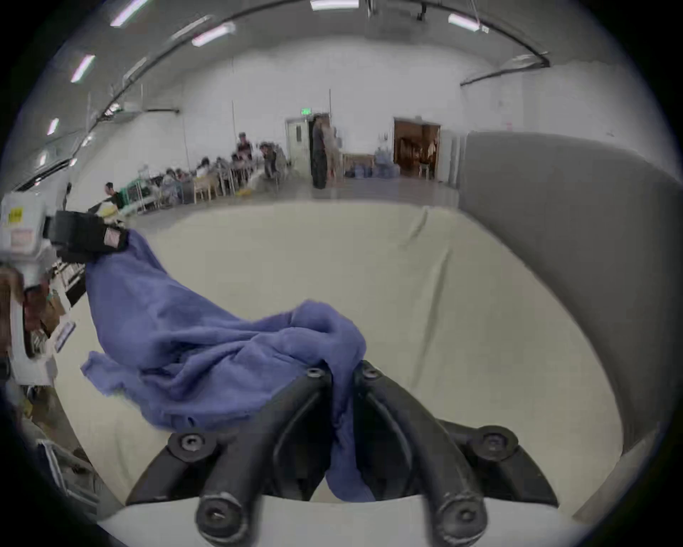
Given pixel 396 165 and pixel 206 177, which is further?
pixel 396 165

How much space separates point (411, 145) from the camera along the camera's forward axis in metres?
5.893

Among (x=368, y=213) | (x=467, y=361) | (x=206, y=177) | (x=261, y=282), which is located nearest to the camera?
(x=467, y=361)

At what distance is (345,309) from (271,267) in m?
0.275

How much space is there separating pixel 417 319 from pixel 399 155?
7365 mm

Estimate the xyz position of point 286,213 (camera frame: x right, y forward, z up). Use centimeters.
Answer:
(-29.9, 103.8, 32.3)

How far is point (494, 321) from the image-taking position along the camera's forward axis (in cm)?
36.9

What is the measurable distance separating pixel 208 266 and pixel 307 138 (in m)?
6.755

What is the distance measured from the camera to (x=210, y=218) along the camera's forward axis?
112.7 centimetres

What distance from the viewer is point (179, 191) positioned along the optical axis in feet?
14.305

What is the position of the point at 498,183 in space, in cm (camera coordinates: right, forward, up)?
(71.4, 67.8, 41.1)

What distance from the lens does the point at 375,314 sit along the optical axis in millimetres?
416

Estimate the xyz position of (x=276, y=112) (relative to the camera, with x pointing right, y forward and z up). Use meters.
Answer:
(-2.178, 5.131, 5.370)

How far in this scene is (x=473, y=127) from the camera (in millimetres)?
4804

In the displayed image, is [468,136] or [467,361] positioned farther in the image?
[468,136]

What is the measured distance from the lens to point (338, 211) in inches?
40.45

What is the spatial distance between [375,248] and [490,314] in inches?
16.06

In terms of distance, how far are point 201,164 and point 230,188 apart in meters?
1.092

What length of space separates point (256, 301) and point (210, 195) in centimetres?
550.9

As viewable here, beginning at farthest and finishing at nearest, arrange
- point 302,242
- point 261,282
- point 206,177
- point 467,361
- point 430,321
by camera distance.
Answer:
point 206,177 > point 302,242 > point 261,282 > point 430,321 > point 467,361

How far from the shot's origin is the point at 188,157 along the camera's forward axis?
5.739 metres

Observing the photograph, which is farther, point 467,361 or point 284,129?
point 284,129

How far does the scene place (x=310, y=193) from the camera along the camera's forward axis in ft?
13.273
